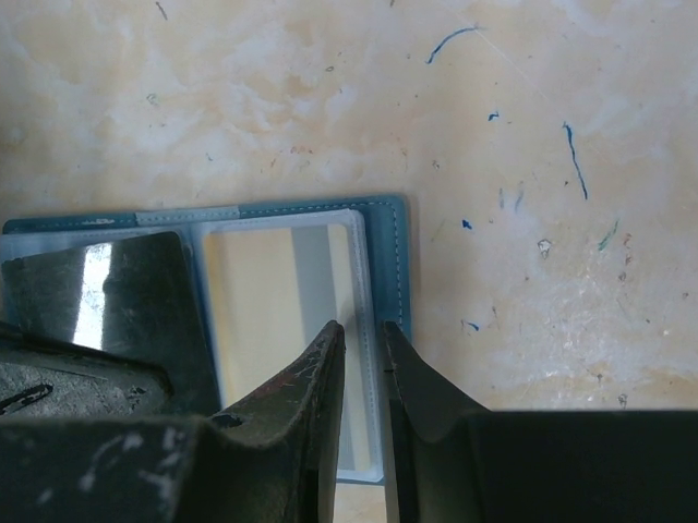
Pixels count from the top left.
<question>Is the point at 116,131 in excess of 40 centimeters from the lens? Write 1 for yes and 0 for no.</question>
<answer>0</answer>
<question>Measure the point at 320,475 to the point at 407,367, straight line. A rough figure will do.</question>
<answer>3 centimeters</answer>
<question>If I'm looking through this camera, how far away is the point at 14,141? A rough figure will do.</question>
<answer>19 centimeters</answer>
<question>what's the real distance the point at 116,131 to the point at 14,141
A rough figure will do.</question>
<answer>5 centimeters</answer>
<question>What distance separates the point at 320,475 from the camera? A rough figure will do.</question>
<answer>7 centimeters</answer>
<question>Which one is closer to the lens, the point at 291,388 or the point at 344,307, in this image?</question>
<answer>The point at 291,388</answer>
